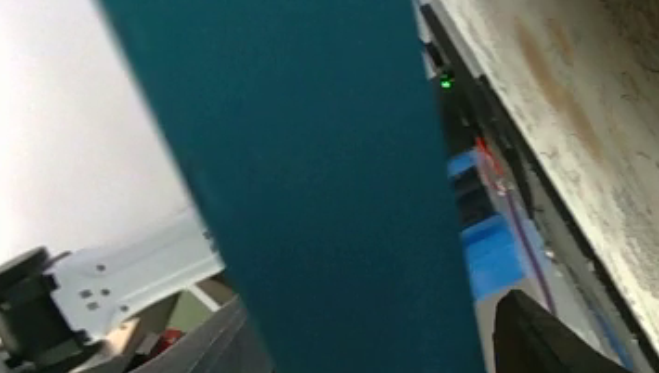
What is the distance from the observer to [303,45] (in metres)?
0.070

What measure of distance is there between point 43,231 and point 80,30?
27.5 centimetres

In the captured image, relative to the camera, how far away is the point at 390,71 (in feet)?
0.238

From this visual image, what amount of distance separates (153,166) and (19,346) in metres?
0.392

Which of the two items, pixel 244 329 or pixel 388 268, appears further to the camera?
pixel 244 329

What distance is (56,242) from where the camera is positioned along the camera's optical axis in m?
1.006

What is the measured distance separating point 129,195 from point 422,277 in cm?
94.0

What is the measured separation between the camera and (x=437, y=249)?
84 millimetres

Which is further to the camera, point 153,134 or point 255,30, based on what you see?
point 153,134

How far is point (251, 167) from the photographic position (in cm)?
7.7

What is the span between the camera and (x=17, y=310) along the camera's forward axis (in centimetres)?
60.3

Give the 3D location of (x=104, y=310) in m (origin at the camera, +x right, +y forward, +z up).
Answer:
(-0.164, 0.602, -0.092)

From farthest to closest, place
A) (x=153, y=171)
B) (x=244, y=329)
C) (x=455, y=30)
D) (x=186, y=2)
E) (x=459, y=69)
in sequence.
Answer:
(x=153, y=171), (x=459, y=69), (x=455, y=30), (x=244, y=329), (x=186, y=2)

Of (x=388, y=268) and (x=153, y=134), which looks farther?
(x=153, y=134)

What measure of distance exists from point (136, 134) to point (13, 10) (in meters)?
0.193

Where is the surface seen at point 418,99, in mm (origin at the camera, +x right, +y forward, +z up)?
(8, 75, 8)

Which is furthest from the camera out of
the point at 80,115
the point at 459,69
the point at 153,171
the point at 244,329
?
the point at 153,171

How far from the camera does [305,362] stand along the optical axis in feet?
0.298

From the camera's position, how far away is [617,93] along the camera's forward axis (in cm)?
21.2

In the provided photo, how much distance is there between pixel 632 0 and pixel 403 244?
0.109 meters

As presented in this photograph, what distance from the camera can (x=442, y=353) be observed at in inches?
3.64

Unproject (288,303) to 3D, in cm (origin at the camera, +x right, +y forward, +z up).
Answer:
(-0.4, 8.6, -1.2)

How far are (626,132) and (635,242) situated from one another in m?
0.069
